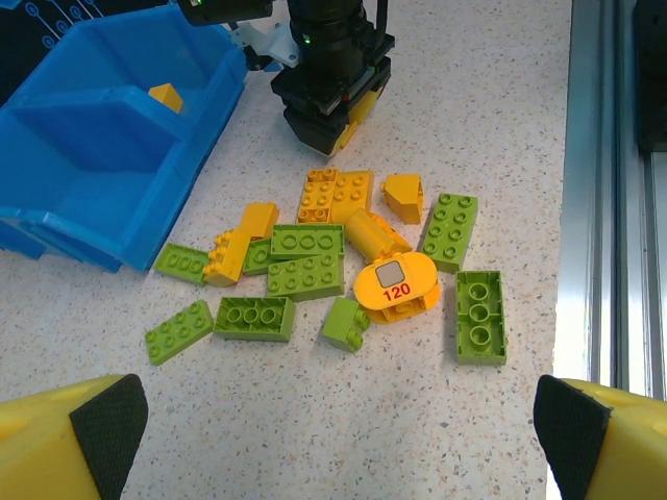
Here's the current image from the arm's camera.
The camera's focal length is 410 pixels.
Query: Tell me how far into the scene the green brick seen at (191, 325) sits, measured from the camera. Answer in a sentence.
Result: The z-distance from the camera to the green brick seen at (191, 325) is 36.6 cm.
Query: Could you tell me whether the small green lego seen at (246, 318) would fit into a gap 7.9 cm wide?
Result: Yes.
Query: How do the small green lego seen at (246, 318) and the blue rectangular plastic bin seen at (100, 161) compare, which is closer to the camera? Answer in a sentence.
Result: Between the small green lego seen at (246, 318) and the blue rectangular plastic bin seen at (100, 161), the one more in the foreground is the small green lego.
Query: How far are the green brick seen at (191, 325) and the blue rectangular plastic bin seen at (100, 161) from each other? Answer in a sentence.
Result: The distance from the green brick seen at (191, 325) to the blue rectangular plastic bin seen at (100, 161) is 29.1 cm.
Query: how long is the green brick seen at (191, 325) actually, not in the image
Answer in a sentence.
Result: End to end, the green brick seen at (191, 325) spans about 6.5 cm.
